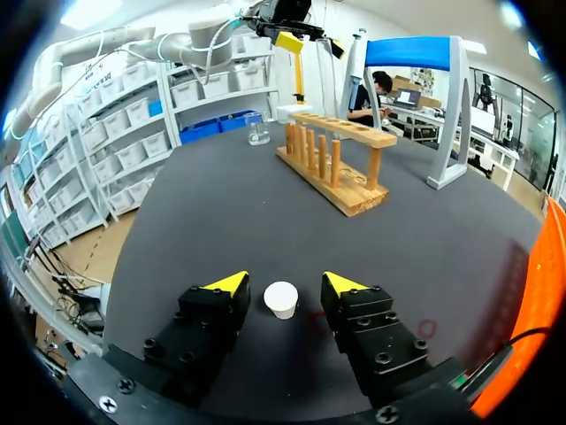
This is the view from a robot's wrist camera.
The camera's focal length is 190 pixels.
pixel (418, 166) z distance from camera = 29.1 centimetres
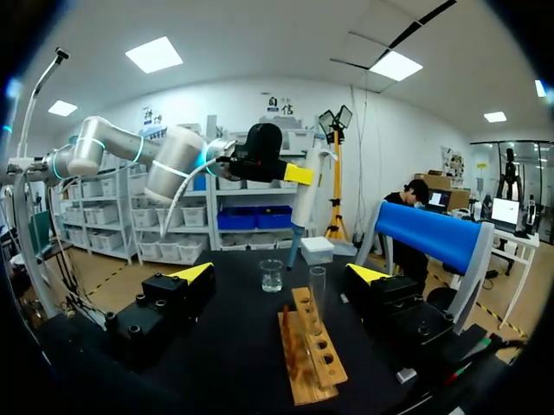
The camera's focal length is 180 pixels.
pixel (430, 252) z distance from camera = 20.9 centimetres
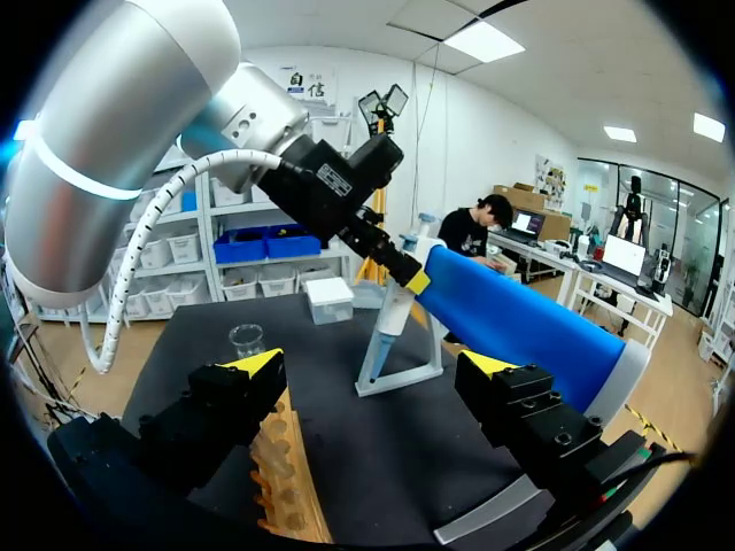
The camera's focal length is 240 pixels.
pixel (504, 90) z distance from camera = 229.1 centimetres
